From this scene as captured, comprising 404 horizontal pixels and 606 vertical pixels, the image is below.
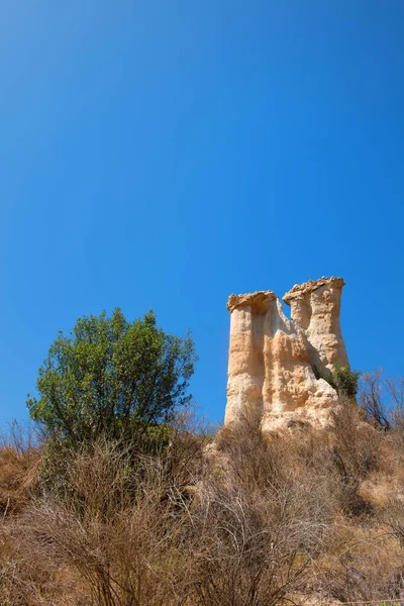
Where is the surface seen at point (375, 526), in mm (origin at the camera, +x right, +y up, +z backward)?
(3618, -4673, -8773)

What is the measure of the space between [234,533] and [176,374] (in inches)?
359

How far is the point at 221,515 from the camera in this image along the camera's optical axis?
3.79m

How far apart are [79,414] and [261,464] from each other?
482 centimetres

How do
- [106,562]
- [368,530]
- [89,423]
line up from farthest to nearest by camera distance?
[89,423] → [368,530] → [106,562]

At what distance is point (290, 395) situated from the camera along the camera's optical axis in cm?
1975

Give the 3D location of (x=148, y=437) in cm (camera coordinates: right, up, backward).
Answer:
(-134, -341, -1062)

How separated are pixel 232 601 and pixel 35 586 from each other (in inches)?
77.5

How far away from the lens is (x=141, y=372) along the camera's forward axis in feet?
38.7

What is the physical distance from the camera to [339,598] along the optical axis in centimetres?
530

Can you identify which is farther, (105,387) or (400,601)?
(105,387)

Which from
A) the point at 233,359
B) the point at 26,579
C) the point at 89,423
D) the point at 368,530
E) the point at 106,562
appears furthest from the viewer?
the point at 233,359

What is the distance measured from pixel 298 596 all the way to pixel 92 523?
297 cm

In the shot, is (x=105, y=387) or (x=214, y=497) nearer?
(x=214, y=497)

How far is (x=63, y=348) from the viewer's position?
467 inches

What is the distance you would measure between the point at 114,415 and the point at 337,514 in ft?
19.0

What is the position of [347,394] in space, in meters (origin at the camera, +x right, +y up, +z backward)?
(7.44, -4.66, -21.41)

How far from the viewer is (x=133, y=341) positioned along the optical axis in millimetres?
11836

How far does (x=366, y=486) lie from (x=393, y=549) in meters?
4.76

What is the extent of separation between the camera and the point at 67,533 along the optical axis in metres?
3.45

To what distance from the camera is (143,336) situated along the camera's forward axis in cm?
1201

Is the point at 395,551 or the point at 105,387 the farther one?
the point at 105,387

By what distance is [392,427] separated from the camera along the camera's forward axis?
1631 cm
